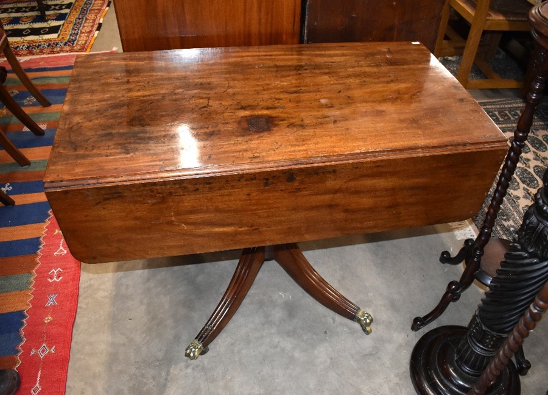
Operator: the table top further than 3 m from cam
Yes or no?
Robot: No.
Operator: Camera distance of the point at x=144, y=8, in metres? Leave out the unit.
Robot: 1.93
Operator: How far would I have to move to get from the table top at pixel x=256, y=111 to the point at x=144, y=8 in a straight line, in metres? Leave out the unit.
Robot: 0.49
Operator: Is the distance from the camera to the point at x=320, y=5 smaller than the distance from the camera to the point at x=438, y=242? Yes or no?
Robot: Yes.
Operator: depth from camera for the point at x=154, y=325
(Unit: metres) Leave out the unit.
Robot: 2.14
